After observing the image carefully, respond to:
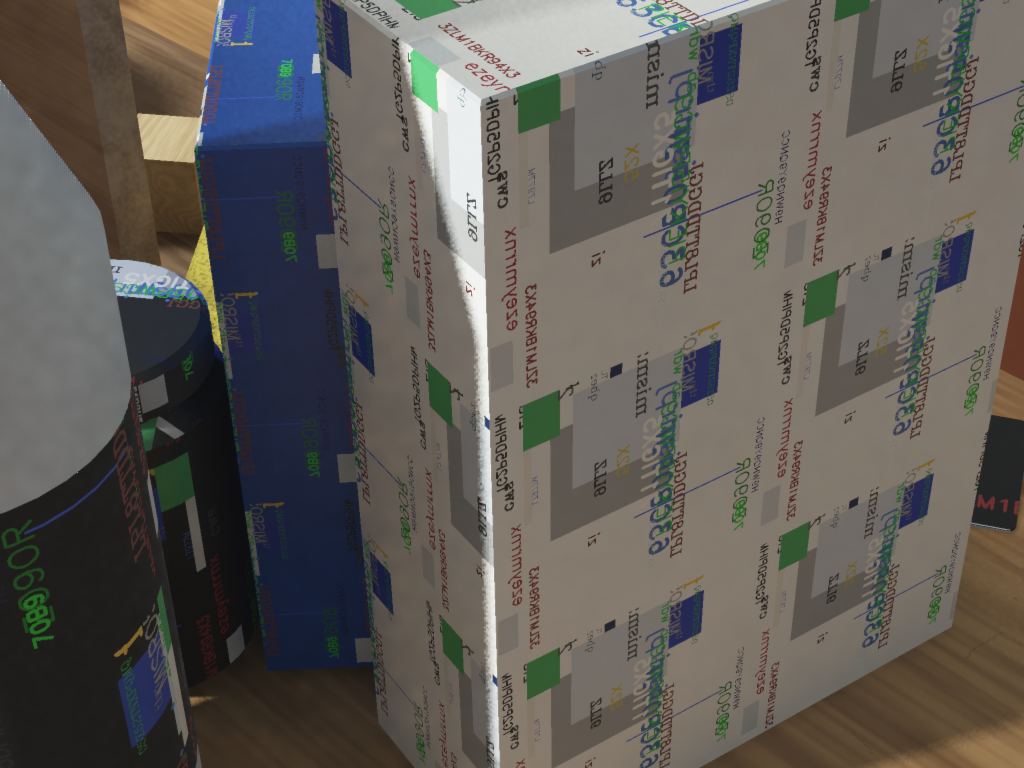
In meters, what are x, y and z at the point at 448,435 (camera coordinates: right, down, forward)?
(-0.013, 0.011, 0.389)

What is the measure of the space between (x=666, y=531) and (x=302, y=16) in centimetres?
15.5

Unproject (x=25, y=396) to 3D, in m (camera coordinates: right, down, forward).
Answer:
(-0.088, 0.002, 0.335)

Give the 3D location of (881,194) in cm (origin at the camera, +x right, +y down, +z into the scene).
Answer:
(8.0, -4.1, 40.2)

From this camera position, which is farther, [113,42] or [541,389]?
[113,42]

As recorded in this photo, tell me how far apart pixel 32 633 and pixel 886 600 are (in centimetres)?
23.4

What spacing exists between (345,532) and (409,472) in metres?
0.07

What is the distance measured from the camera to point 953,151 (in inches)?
16.09

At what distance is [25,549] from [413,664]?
0.13 meters

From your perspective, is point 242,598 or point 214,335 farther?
point 214,335

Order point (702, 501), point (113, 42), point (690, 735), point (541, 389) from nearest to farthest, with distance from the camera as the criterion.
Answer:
point (541, 389), point (702, 501), point (690, 735), point (113, 42)

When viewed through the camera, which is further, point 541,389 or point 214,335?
point 214,335

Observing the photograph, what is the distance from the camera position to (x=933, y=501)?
48.2 centimetres

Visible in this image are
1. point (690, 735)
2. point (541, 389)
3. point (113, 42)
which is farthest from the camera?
point (113, 42)

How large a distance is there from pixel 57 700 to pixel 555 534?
109 millimetres

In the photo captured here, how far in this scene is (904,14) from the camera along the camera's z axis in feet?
1.23

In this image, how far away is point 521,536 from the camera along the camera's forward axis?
1.290ft

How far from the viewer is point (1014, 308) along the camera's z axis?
1747 millimetres

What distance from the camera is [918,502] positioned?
1.569ft

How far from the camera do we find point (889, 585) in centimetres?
49.2

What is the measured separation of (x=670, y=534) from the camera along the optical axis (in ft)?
1.39

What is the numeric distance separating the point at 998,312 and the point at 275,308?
17.5cm

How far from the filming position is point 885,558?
48.3 cm
